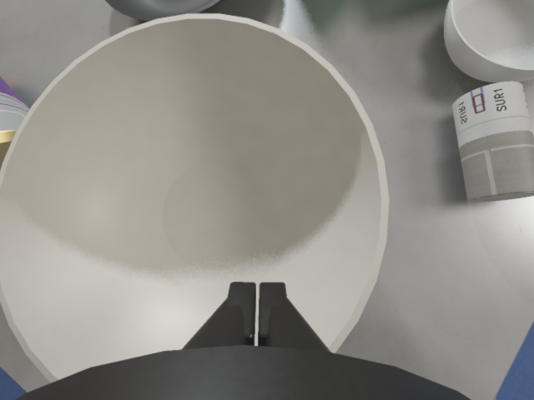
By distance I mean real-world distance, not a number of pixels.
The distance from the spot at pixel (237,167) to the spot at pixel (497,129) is 0.151m.
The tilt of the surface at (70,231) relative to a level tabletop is 57 deg.
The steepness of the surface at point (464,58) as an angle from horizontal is 75 deg.
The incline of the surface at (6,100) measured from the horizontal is 75 deg.
